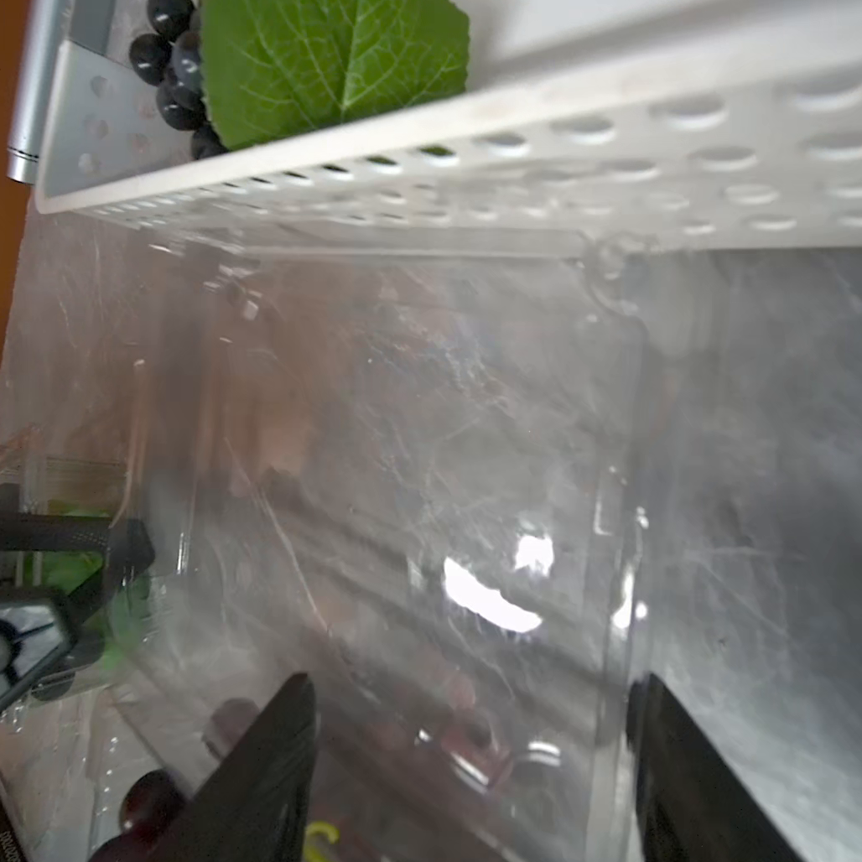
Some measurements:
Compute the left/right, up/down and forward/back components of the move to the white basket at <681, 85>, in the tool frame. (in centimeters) Right 2.3 centimeters; up 8.7 centimeters; forward 0.9 centimeters
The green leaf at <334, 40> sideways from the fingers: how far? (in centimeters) Left 3.7 centimeters
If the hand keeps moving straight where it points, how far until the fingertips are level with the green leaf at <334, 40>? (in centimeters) 10.7 centimeters
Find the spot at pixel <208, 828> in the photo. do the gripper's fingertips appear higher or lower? Higher
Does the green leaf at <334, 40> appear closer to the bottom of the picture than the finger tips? No
